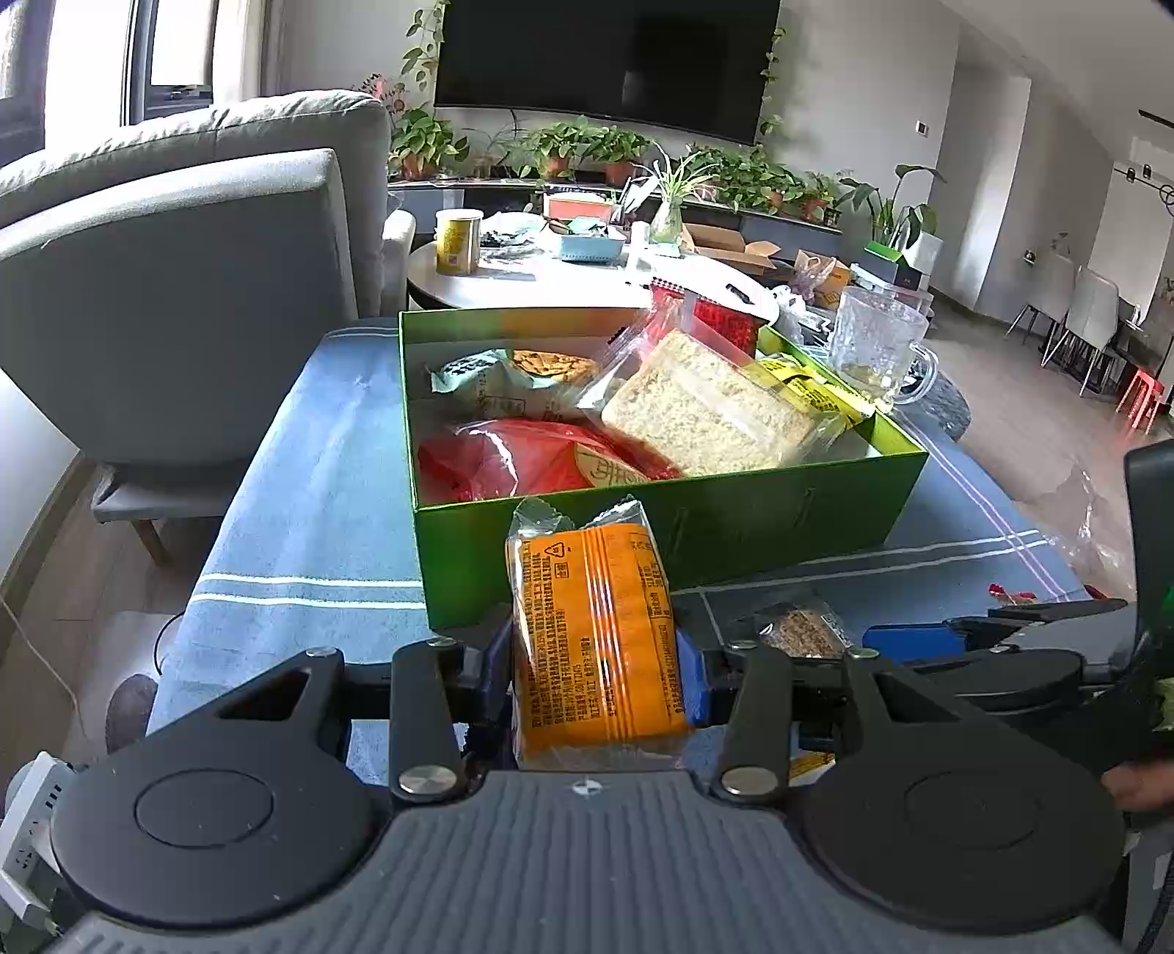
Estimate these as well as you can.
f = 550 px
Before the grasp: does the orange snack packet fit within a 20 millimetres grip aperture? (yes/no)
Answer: No
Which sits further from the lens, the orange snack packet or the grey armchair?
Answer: The grey armchair
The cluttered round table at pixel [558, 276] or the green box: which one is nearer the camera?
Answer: The green box
